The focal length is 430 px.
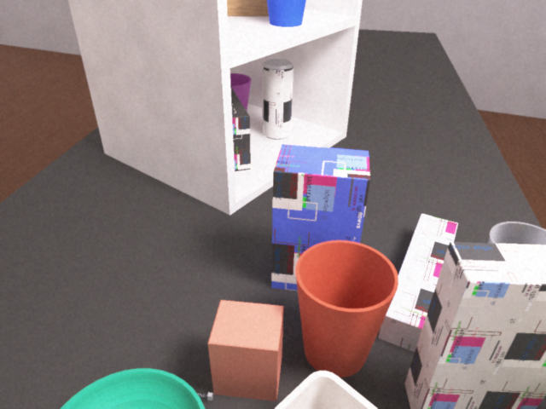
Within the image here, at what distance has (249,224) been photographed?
59.1cm

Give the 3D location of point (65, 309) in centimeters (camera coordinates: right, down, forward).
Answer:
(-22.5, 11.4, 46.1)

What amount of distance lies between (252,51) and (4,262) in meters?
0.399

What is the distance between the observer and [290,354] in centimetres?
41.8

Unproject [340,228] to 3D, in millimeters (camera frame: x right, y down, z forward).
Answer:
(68, 24, 428)

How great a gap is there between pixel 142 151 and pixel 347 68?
0.378 meters

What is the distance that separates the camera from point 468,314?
0.281 m

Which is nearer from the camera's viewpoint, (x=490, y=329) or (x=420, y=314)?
(x=490, y=329)

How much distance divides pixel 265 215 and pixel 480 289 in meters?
0.372

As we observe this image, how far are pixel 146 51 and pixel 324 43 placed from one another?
0.331 metres

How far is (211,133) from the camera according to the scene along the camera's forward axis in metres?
0.554

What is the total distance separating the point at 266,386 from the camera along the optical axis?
1.196 ft

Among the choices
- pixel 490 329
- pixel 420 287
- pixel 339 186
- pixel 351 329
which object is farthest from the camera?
pixel 420 287

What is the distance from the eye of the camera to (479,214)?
0.617m

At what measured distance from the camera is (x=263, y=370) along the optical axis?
0.352 meters

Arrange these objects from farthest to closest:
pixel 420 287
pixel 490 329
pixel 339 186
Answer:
1. pixel 420 287
2. pixel 339 186
3. pixel 490 329

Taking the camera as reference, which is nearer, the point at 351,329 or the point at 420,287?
the point at 351,329

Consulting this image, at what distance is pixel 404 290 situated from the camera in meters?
0.439

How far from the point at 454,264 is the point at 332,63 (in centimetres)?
55.6

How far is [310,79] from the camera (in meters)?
0.802

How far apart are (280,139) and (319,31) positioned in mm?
214

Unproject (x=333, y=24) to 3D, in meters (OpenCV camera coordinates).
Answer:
(0.093, -0.275, 0.649)
